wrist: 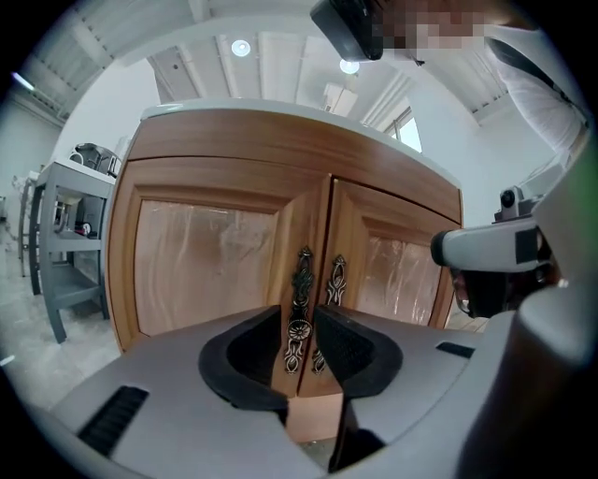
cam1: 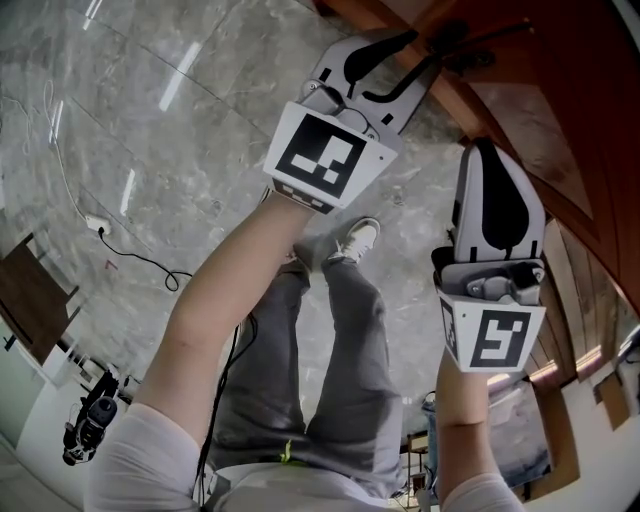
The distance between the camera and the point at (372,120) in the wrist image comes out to 12 feet.
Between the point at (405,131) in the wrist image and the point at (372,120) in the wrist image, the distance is 5 feet.
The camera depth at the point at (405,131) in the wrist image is 10 feet.
